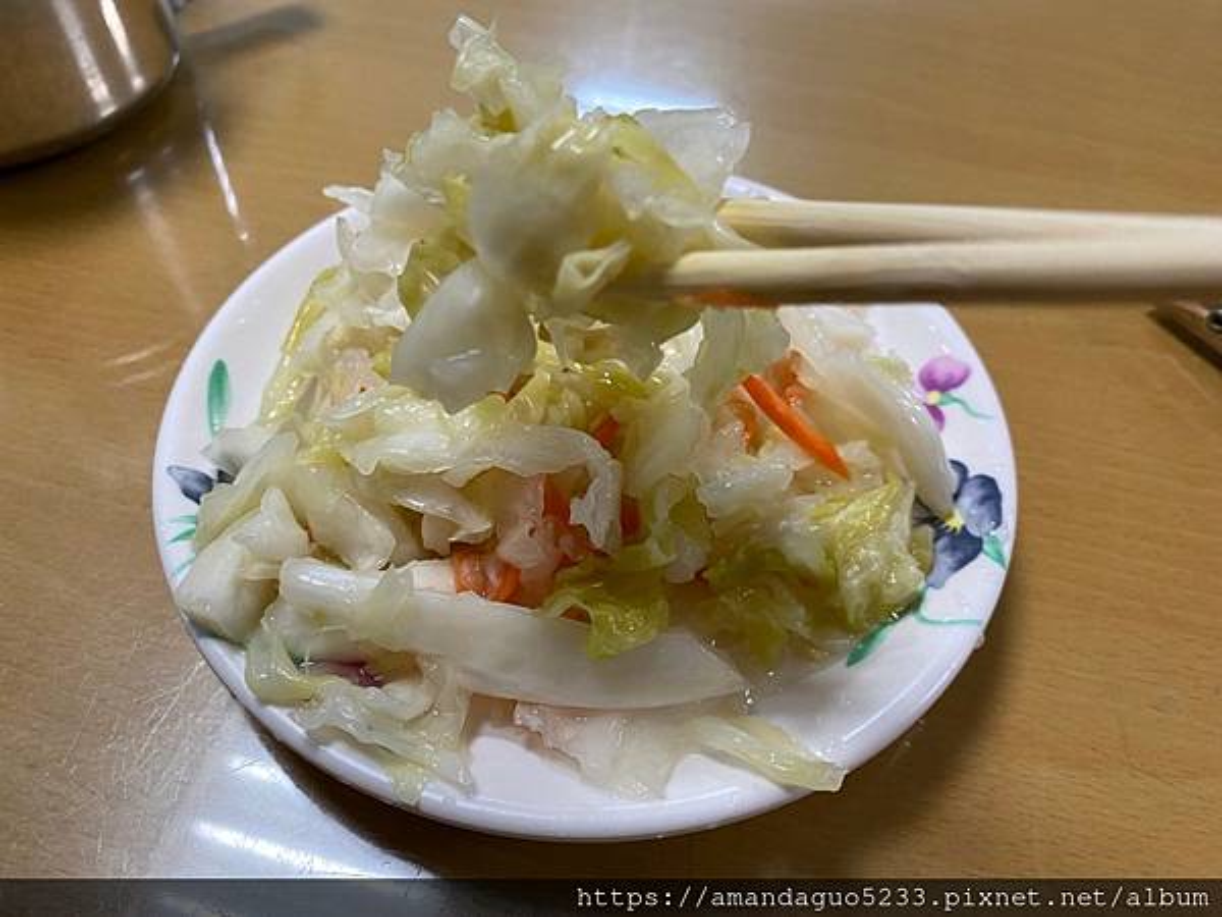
### how far the food on plate at (557, 459) from the shredded carrot at (795, 424)
In millimeters, please. Return JSON.
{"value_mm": 52}

### Determine whether the surface at (1125, 553) is positioned at a distance of less than 200 millimetres from the camera. Return JSON.
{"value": false}

### From the camera, how far is the food on plate at (557, 459)? In millimeters, please. Return JSON.
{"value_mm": 294}

### Compare the surface at (1074, 453) with the shredded carrot at (795, 424): which one is closer to the camera? Return JSON.
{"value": "shredded carrot at (795, 424)"}

### i need the depth for the white ceramic plate at (697, 785)
In millimeters, please. Return JSON.
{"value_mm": 285}

### How far from the camera would you say the surface at (64, 208) is? In millimeters, please. Return JSON.
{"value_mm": 428}

### the depth at the surface at (640, 732)? In millimeters, please. Return JSON.
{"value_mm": 294}

